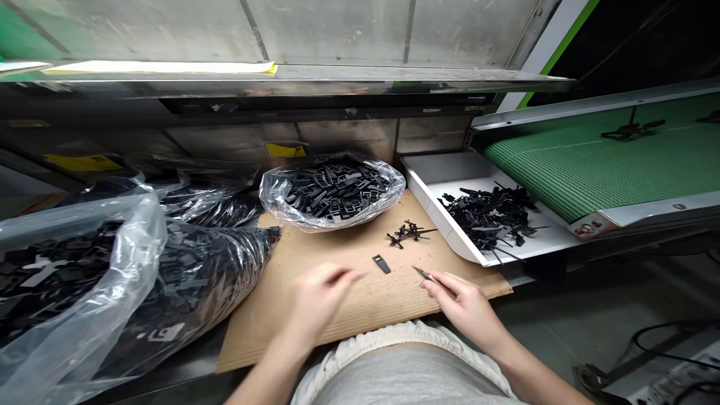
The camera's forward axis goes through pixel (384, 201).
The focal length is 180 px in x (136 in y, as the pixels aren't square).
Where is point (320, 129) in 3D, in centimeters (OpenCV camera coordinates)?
(-16.7, -25.1, 46.7)

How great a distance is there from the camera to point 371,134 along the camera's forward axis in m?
0.504

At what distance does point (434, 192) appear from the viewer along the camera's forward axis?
0.615 m

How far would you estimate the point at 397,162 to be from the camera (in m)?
0.608

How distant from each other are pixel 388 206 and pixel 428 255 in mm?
185

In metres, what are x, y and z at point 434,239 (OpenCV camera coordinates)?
(0.130, 0.129, 0.469)

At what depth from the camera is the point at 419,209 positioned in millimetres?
558

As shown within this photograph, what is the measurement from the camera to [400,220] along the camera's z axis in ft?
1.726

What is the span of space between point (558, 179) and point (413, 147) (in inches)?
15.23

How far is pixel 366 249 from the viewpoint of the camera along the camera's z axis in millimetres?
442

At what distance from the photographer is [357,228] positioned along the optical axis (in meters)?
0.506

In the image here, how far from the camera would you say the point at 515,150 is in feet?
1.489

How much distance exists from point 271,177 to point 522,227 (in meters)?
0.641

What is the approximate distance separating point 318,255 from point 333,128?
42.9 centimetres

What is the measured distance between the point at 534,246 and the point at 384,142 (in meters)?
0.548

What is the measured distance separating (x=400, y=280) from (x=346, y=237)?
0.191 meters

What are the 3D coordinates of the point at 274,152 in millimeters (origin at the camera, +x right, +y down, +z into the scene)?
(-284, -170, 460)

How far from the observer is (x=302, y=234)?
0.470m
